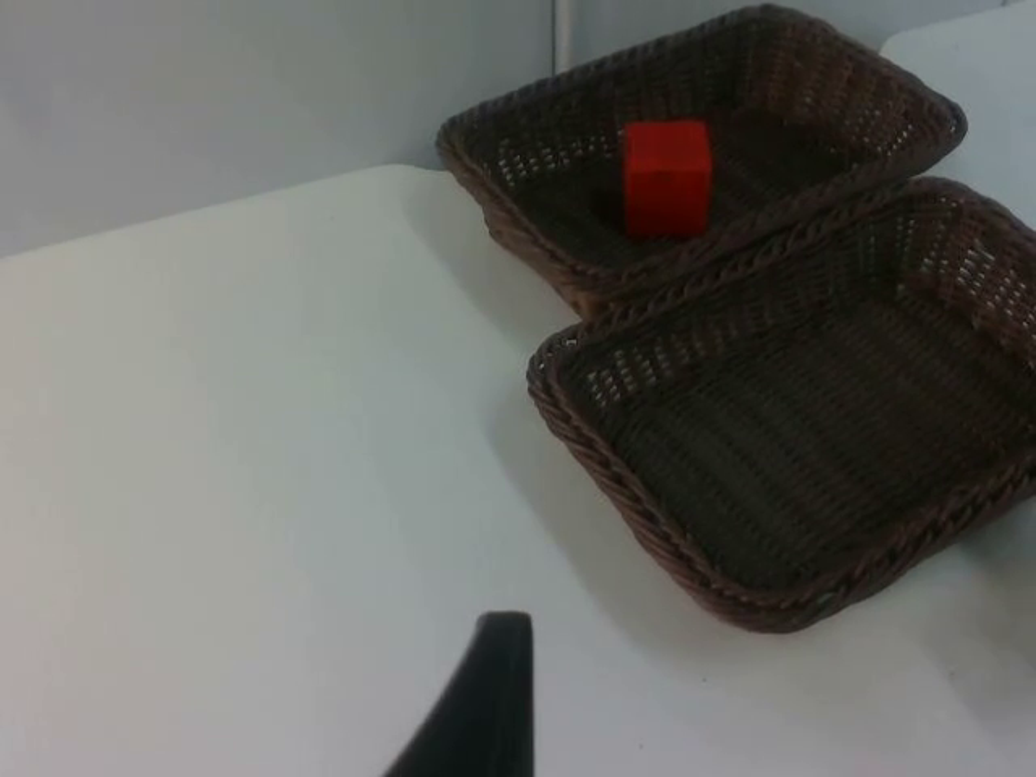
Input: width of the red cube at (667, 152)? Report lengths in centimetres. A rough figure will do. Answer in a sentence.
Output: The red cube at (667, 152) is approximately 5 cm in width.
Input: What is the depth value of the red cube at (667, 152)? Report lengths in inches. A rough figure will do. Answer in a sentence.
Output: The red cube at (667, 152) lies at roughly 23 in from the camera.
